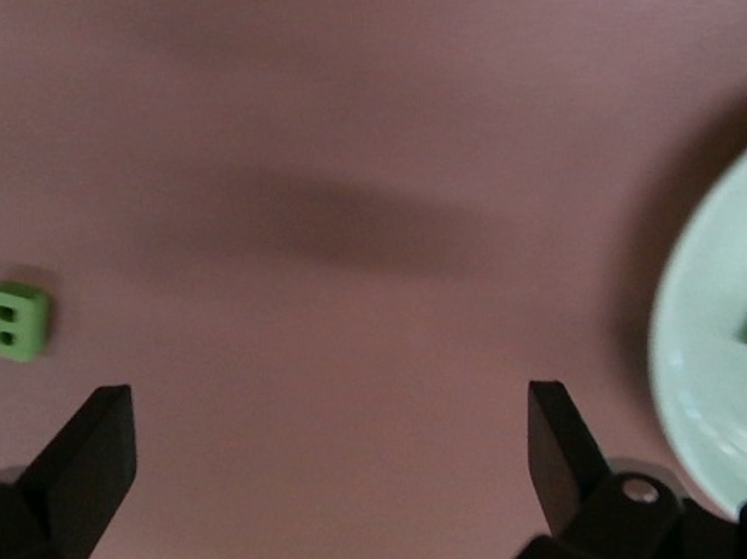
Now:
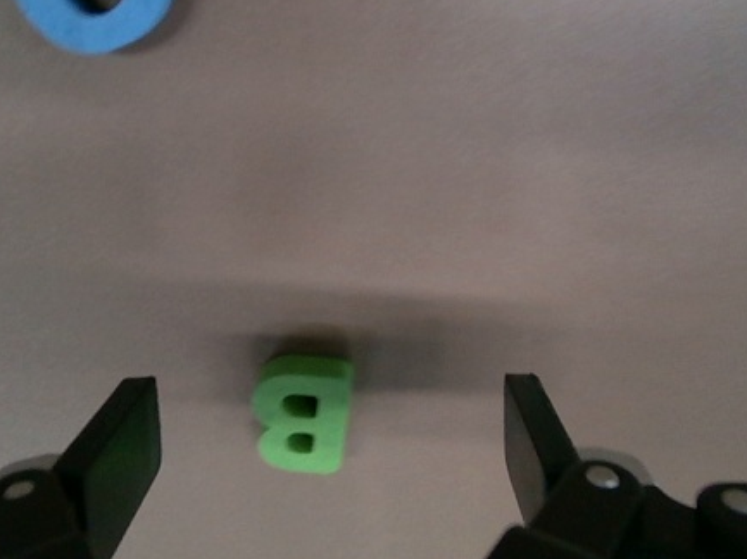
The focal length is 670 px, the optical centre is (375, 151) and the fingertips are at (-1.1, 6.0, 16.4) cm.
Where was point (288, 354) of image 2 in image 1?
[9, 281]
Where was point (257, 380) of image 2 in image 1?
out of view
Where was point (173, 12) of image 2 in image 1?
out of view
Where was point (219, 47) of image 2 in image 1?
out of view
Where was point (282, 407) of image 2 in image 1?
out of view
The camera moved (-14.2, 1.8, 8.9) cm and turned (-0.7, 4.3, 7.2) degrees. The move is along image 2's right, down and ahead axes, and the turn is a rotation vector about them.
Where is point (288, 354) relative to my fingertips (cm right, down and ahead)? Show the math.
Match in image 1: (9, 281)
Lens distortion: small
Without the rotation = (9, 281) rotated by (0.7, -4.3, -7.2) degrees = (-38, 328)
Shift in x = -38 − 288 = -326 px
Pixels from centre = -38 − 375 = -413 px
Depth = (focal length × move right − pixels from centre × move ahead) / shift = (670 × (-14.2) − (-413) × 8.9) / (-326) = (-9514 − (-3675.7)) / (-326) = -5838.3 / (-326) = 17.9 cm
Right of the camera = (x − centre x) × depth / focal length = (288 − 375) × 17.9 / 670 = -2.3 cm
Down from the camera = (y − centre y) × depth / focal length = (354 − 151) × 17.9 / 670 = 5.4 cm
From the fingertips = (right, down, depth) − fingertips = (-2.3, 5.4, 17.9) − (-1.1, 6.0, 16.4) = (-1.2, -0.6, 1.5) cm
Between the fingers? no
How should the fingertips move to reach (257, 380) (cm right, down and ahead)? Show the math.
Match in image 1: out of view, so can't triangulate
Estimated depth ≈ 17.1 cm
Right of the camera = (x − centre x) × depth / focal length = (257 − 375) × 17.1 / 670 = -3.0 cm
Down from the camera = (y − centre y) × depth / focal length = (380 − 151) × 17.1 / 670 = 5.8 cm
From the fingertips = (right, down, depth) − fingertips = (-3.0, 5.8, 17.1) − (-1.1, 6.0, 16.4) = (-1.9, -0.2, 0.7) cm
Between the fingers? maybe
